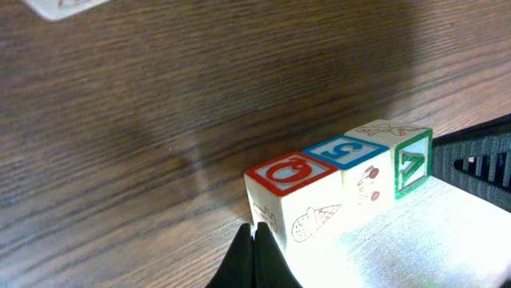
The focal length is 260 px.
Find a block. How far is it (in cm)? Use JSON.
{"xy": [407, 138], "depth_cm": 12.1}
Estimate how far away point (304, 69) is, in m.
0.120
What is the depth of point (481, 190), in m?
0.125
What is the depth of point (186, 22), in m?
0.092
